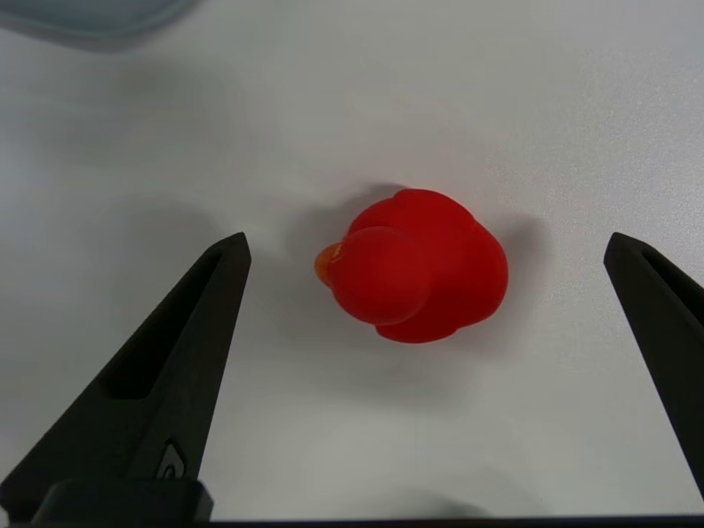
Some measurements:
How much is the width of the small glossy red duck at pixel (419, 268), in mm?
Approximately 46 mm.
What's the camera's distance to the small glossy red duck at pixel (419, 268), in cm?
Estimated at 12.3 cm.
